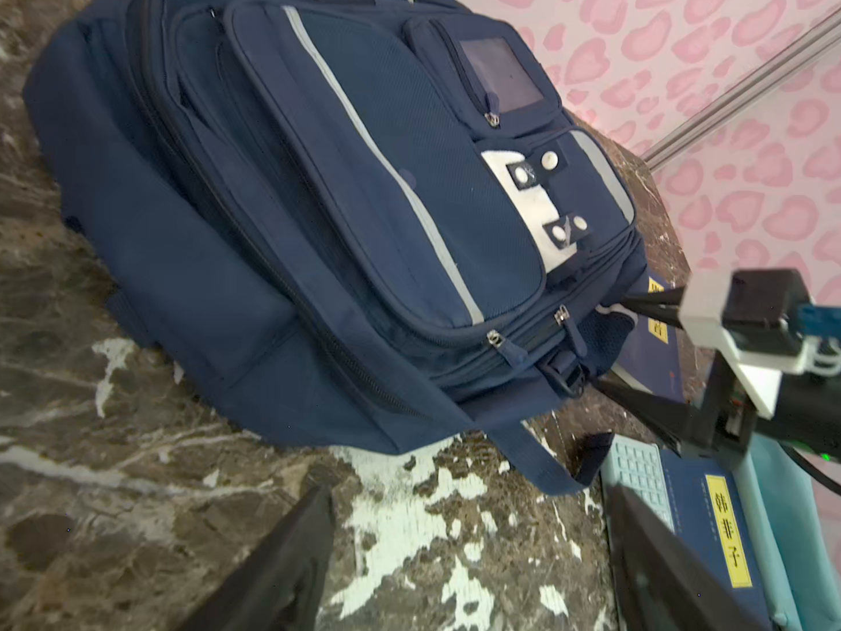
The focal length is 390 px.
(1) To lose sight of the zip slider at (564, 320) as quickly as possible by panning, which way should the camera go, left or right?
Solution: Left
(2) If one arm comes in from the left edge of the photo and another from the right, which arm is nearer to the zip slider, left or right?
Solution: Right
